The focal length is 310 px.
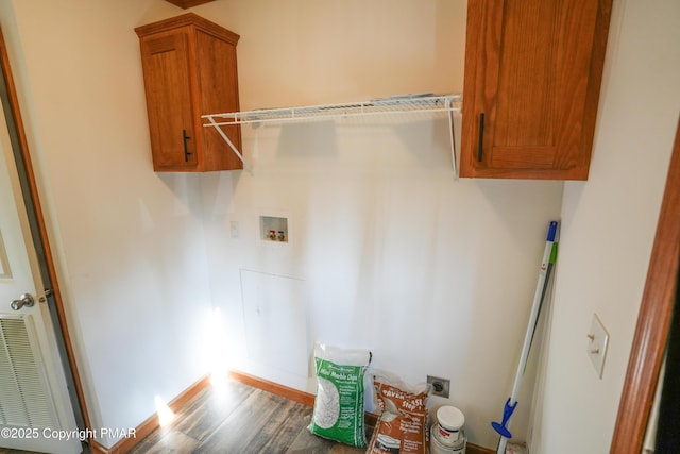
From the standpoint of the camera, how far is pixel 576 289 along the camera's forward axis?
3.42 ft

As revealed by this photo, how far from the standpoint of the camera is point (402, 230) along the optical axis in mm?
1621

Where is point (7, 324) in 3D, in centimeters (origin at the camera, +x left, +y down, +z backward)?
(169, 50, -157)

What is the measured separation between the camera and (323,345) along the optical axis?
1.94m

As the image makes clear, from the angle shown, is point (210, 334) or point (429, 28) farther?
point (210, 334)

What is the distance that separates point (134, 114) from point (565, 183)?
86.4 inches

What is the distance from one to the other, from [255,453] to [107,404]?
2.83 feet

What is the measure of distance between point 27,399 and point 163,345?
65cm

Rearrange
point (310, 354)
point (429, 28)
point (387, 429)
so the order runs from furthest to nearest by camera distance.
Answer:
point (310, 354)
point (387, 429)
point (429, 28)

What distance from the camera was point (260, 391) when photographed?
2244 millimetres

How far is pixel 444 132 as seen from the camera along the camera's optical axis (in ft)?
4.77

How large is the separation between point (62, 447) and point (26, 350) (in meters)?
0.60

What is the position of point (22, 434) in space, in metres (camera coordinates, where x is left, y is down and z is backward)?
(1.76, 1.15, -1.71)

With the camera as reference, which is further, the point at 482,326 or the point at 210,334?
the point at 210,334

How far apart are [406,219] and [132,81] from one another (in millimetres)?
1687

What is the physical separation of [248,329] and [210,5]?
209 cm

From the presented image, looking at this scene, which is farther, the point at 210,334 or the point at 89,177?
the point at 210,334

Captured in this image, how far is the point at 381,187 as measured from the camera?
1.62 metres

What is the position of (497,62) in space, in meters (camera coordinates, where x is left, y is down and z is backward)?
(-0.52, -0.54, -1.01)

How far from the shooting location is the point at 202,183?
2131 millimetres

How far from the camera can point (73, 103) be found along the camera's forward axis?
147cm

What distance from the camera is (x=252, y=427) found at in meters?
1.94

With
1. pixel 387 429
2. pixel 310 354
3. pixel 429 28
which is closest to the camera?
pixel 429 28
